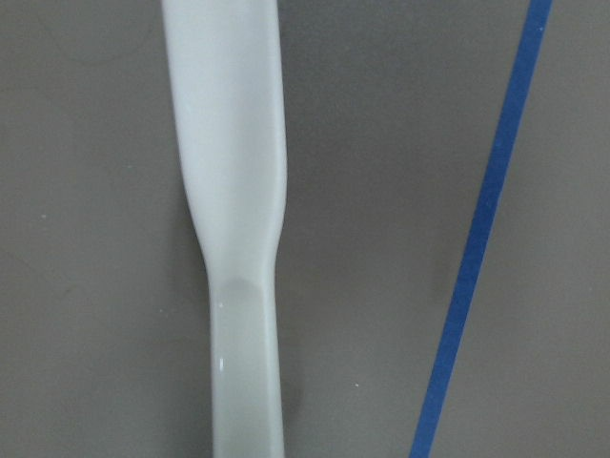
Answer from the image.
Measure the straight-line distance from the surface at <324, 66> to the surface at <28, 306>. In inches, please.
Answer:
7.3
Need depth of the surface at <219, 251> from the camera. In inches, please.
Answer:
8.1
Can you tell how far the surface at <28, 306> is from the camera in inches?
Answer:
8.5
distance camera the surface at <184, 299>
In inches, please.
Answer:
8.6
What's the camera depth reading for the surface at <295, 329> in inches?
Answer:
8.7
